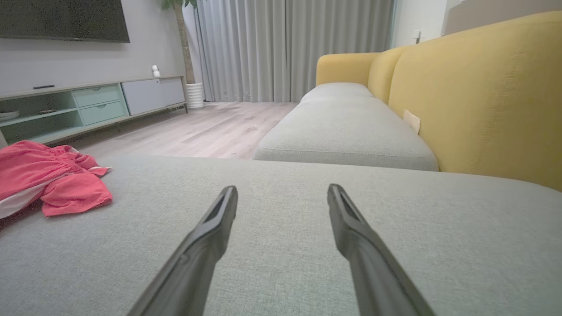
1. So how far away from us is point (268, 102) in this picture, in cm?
402.8 cm.
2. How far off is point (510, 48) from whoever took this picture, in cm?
I'd say 46.0 cm.
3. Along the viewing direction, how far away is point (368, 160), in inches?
It's about 25.0 in away.
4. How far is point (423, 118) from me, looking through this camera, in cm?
84.8 cm from the camera.
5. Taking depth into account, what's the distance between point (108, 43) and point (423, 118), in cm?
Estimated: 305.2 cm.
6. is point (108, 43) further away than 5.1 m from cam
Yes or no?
no
